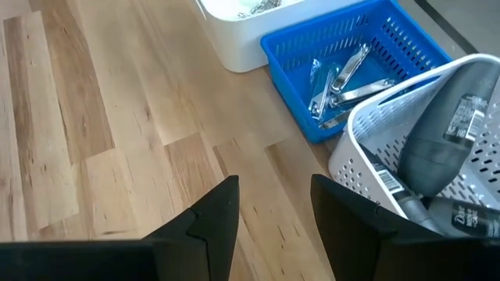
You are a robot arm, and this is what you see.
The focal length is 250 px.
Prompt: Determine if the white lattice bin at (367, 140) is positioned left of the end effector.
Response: no

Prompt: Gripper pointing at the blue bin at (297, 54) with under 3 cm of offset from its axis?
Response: no

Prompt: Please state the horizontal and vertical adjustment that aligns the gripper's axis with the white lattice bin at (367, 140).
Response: Go 3.9 in right and 1.2 in down.

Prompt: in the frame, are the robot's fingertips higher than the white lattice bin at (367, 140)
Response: No.

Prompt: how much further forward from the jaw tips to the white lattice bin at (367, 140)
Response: 5.3 in ahead.

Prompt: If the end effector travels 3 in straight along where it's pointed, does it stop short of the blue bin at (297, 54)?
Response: yes

